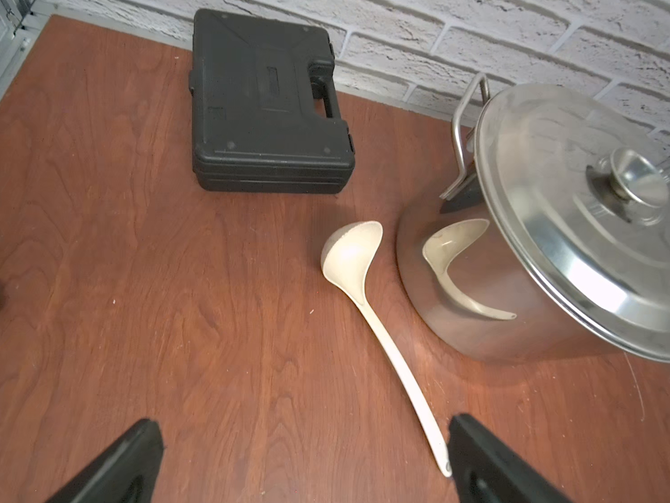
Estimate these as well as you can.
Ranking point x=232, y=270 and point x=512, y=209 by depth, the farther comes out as point x=232, y=270.
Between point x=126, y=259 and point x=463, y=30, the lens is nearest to point x=126, y=259.
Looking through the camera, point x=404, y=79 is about 0.517 m away.
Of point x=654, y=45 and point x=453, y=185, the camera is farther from point x=654, y=45.
